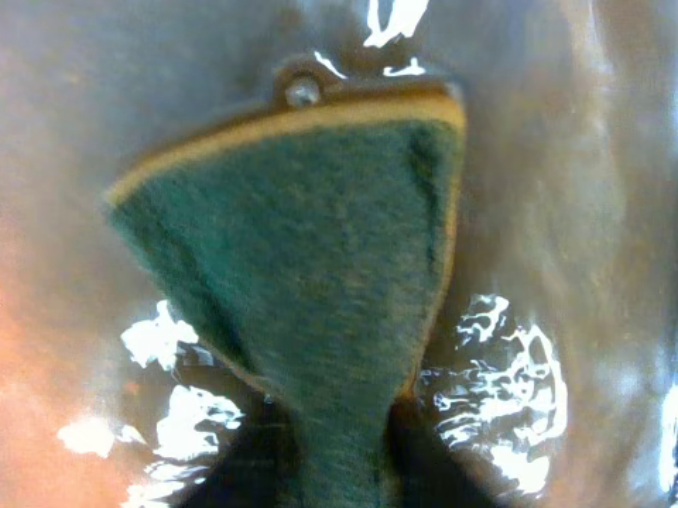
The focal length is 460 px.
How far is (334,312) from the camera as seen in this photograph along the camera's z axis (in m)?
0.09

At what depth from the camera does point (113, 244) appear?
8.8cm

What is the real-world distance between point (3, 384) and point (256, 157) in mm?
74

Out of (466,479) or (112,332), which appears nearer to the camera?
(466,479)

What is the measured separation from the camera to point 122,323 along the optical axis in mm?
94

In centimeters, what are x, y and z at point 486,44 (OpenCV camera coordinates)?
(2.6, -3.7, 8.0)

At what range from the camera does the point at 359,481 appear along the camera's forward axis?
0.10 metres

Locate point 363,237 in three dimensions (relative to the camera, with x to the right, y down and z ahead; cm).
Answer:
(0.5, -0.3, 8.8)

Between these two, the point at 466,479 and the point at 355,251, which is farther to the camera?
the point at 355,251

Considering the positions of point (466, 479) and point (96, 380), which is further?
point (96, 380)

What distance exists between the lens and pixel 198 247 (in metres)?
0.09

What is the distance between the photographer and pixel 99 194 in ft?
0.28

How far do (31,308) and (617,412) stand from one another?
0.13 metres

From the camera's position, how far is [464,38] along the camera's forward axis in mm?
79

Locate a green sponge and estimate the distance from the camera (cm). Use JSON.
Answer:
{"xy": [315, 240], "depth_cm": 8.8}

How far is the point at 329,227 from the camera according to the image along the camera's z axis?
8.7 centimetres

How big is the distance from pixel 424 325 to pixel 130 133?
67 millimetres

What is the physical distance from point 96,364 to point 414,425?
0.07m
